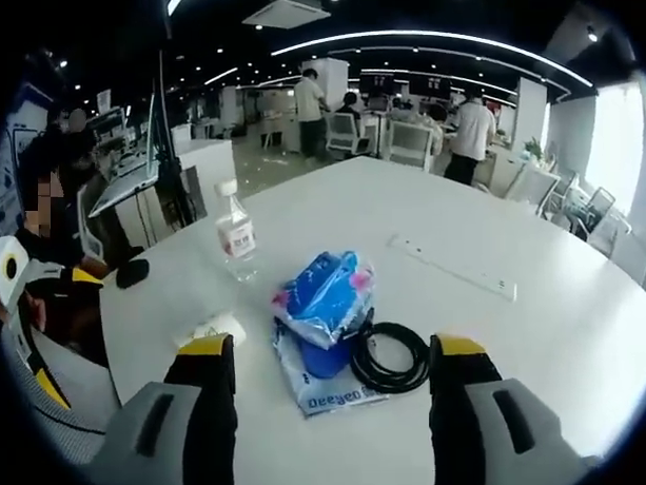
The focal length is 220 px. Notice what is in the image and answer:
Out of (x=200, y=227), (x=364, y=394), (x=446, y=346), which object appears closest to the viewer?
(x=446, y=346)

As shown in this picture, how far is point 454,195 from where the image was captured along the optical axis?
679 mm

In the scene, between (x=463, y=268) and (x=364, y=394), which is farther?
(x=463, y=268)

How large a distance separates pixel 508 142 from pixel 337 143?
3866 mm

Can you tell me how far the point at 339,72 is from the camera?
3880 millimetres

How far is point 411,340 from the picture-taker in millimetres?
258

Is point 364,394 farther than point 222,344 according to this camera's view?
Yes

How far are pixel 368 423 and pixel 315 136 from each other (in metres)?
3.589

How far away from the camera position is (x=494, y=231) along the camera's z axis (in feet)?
1.611

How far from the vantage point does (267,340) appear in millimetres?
279

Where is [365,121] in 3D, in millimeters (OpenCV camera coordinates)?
(614, -1799, 2934)

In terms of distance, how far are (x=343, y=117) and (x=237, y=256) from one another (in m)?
2.725

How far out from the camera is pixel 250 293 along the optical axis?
348 millimetres

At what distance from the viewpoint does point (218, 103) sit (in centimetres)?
428.9

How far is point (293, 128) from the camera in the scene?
3922 millimetres

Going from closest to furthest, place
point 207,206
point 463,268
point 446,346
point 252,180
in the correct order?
point 446,346 < point 463,268 < point 207,206 < point 252,180

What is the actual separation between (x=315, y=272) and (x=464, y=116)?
248.8cm

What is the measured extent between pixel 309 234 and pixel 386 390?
13.87 inches

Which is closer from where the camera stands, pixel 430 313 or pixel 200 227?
pixel 430 313

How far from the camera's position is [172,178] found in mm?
661

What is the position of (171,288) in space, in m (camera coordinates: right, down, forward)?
(-0.290, 0.087, 0.348)

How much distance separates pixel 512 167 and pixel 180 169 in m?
3.131

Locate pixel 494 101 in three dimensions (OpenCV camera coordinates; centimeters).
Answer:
(378.0, -314.9, 307.8)
